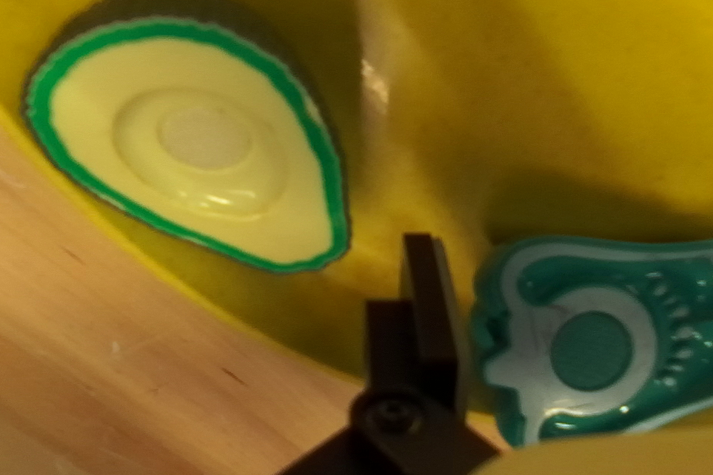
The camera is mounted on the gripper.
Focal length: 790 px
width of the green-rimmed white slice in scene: 0.053 m.
